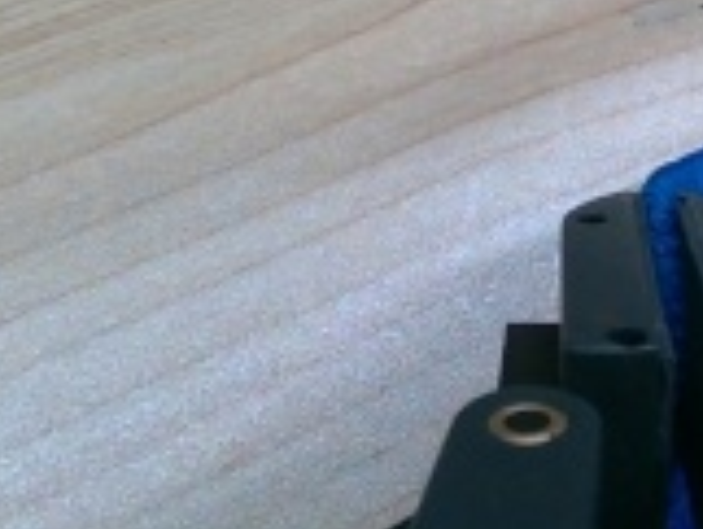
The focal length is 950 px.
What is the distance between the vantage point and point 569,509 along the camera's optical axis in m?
0.060

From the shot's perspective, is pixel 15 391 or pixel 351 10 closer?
pixel 15 391

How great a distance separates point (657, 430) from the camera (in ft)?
0.244

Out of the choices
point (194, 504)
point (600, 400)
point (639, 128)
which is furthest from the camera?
point (639, 128)

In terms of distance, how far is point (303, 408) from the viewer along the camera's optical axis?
0.109m

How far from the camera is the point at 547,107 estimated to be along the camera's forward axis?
0.128 metres

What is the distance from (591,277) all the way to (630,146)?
4.7 cm

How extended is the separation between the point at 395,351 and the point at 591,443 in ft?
0.157

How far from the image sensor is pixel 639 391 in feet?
0.242

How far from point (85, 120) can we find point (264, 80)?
22 millimetres

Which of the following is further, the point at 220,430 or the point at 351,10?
the point at 351,10

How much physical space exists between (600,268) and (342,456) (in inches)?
1.47

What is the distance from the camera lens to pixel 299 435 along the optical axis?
0.108 metres

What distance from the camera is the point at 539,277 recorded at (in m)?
0.116

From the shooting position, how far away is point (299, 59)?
13.1cm

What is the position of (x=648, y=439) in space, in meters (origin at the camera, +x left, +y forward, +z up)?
(-0.024, 0.075, -0.014)

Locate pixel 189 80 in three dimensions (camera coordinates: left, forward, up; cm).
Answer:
(2.0, 13.0, 2.4)

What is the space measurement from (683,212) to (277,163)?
0.052 meters

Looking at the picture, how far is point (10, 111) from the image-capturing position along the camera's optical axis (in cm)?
12.7

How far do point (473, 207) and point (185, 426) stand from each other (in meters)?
0.043

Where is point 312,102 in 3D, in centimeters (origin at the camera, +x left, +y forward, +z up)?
(0.5, 12.8, 2.1)

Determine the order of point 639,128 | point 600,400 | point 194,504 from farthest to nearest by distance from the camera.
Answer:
point 639,128 > point 194,504 > point 600,400
